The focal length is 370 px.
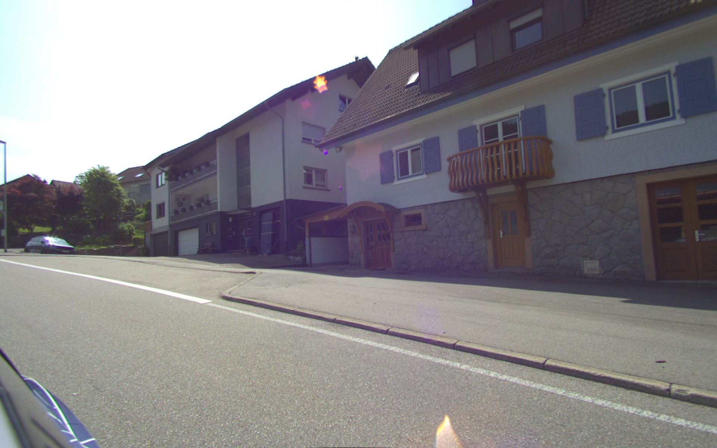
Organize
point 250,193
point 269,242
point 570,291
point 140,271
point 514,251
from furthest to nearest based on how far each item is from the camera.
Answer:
point 250,193 → point 269,242 → point 140,271 → point 514,251 → point 570,291

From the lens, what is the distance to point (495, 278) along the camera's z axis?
36.1ft

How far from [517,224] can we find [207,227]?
21.9 m

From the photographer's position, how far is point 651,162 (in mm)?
8959

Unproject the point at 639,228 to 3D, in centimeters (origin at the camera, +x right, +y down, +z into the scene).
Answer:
(701, 13, 910)

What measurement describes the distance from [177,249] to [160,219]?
163 inches

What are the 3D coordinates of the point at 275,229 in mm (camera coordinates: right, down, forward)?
(-4767, 400, 22990)

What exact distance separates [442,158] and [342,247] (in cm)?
855

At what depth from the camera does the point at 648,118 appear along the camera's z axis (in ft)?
30.1

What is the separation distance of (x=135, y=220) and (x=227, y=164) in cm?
2806

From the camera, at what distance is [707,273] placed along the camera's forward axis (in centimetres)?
841

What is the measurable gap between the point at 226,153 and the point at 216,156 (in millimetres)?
3710

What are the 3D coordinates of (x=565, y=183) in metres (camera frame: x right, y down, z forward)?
(5.87, -1.04, 10.27)

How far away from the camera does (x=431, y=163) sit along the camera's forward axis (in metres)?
13.4

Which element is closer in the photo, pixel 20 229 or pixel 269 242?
pixel 269 242

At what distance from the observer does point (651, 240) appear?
8.94 m

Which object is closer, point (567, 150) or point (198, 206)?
point (567, 150)

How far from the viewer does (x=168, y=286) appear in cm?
1027

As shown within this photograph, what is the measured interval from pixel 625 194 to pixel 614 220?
684 mm

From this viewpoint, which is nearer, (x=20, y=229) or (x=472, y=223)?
(x=472, y=223)

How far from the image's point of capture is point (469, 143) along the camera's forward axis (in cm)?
1236

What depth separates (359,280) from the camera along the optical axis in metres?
11.8

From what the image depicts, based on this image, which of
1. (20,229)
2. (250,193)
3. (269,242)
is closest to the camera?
(269,242)
